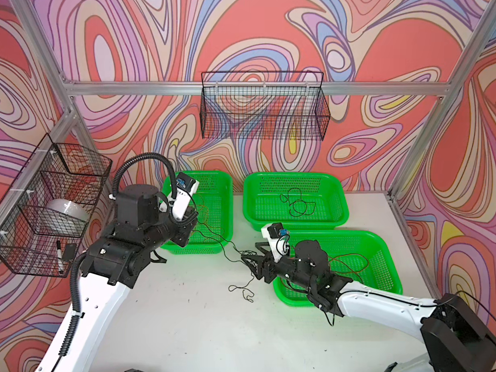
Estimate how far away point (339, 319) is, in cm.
89.9
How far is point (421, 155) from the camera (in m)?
1.114
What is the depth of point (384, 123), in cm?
105.9
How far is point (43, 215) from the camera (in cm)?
70.9
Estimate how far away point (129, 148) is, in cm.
111.0
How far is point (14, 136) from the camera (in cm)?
72.7
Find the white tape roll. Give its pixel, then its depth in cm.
(61, 213), 70.6 cm
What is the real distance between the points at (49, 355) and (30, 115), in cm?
68.5
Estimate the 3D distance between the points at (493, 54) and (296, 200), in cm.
71.7
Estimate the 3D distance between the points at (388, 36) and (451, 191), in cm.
51.2
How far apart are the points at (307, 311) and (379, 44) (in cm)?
82.1
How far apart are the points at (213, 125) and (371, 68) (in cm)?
54.5
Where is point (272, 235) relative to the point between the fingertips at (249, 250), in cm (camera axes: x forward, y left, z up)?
-10.0, -5.2, 4.6
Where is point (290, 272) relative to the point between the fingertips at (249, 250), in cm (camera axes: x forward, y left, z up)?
-9.7, -9.8, -4.5
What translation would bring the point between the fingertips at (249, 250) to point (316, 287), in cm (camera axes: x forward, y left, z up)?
-15.9, -14.4, -6.6
